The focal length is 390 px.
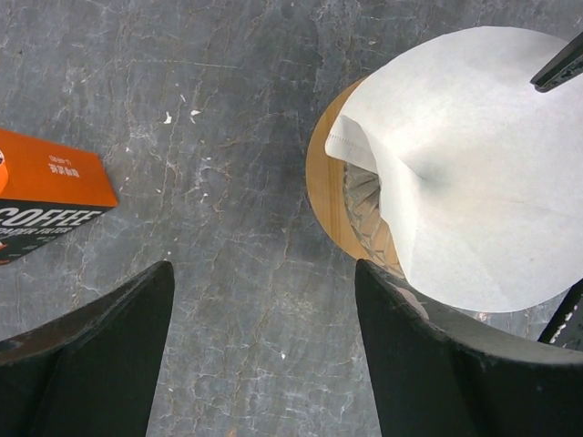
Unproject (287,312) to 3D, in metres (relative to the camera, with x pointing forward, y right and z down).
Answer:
(0.331, -0.004, 0.079)

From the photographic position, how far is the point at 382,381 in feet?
0.379

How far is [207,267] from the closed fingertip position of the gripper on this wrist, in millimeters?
201

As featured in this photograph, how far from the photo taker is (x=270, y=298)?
0.333 metres

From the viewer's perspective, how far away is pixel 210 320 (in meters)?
0.338

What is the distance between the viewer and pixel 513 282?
150mm

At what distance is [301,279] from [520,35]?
0.769 ft

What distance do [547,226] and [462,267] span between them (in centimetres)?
3.6

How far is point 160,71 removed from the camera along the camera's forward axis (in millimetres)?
342

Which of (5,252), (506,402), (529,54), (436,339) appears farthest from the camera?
(5,252)

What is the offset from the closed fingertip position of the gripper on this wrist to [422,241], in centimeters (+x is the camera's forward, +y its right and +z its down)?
(0.9, 6.2, -1.0)

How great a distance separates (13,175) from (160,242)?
0.135 metres

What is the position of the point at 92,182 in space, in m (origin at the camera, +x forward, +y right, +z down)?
(0.313, -0.163, -0.029)

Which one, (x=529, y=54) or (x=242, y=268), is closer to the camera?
(x=529, y=54)

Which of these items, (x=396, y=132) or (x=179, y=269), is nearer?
(x=396, y=132)

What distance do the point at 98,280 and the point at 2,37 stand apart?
0.252m

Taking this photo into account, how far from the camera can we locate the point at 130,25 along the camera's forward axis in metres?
0.345

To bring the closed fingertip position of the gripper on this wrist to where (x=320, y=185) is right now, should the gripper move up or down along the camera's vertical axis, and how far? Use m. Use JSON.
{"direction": "up", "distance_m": 0.039}

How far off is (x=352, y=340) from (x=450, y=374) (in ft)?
0.864

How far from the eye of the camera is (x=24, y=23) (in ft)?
1.169

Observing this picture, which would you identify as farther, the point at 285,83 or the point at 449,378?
the point at 285,83

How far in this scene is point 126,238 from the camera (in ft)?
1.135

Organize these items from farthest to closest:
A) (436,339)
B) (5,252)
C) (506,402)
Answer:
(5,252), (436,339), (506,402)

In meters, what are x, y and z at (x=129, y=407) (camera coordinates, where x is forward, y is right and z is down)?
(0.098, -0.042, 0.049)

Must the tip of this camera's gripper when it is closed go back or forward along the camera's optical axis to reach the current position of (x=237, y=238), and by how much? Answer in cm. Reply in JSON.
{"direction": "forward", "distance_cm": 18.7}

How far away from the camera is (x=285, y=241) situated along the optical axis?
1.087 ft
